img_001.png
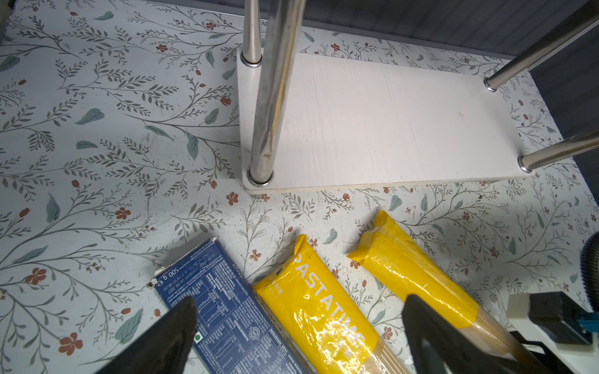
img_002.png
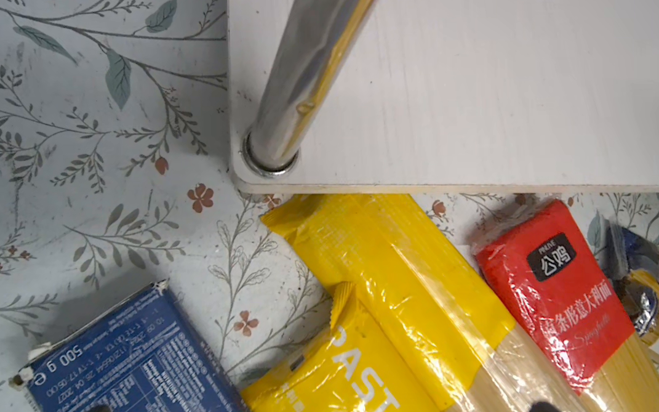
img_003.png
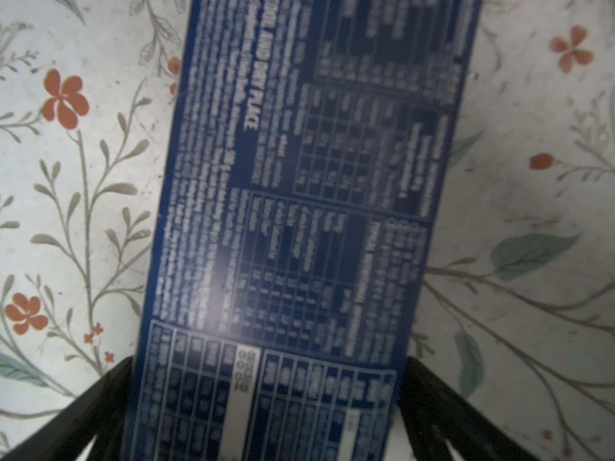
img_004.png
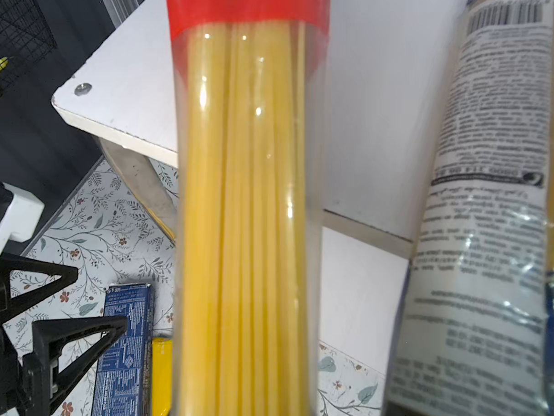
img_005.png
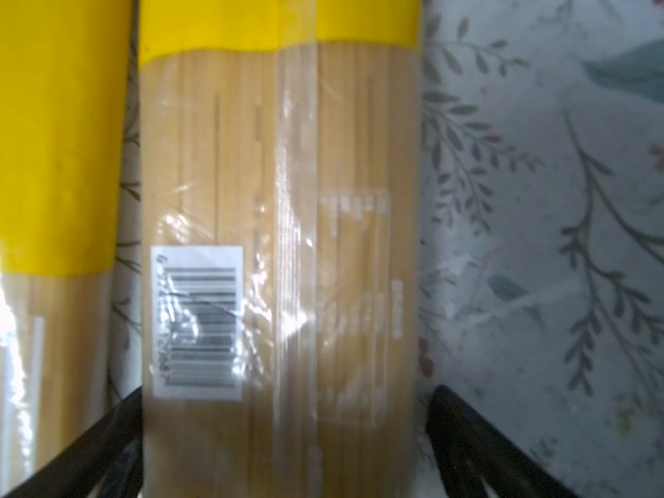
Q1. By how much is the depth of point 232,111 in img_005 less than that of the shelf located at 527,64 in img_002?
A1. 225 millimeters

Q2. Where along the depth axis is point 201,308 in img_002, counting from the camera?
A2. approx. 252 millimeters

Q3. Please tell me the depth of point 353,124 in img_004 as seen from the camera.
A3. approx. 178 millimeters

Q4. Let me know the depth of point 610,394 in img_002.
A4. approx. 297 millimeters

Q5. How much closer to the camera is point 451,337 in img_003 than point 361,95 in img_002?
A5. 140 millimeters

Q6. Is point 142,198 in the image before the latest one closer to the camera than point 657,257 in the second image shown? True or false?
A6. true

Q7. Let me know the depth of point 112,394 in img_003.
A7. approx. 69 millimeters

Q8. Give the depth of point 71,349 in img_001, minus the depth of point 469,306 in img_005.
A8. 109 millimeters

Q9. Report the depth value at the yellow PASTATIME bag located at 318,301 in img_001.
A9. approx. 255 millimeters

